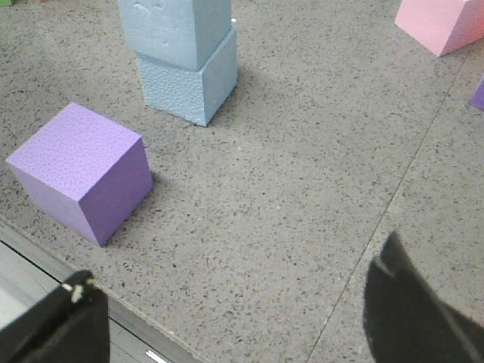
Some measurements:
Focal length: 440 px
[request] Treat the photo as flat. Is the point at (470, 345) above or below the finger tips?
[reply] Below.
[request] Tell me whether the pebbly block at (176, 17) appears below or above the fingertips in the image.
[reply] Above.
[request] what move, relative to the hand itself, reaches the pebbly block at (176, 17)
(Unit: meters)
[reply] 0.036 m left, 0.068 m up, 0.209 m forward.
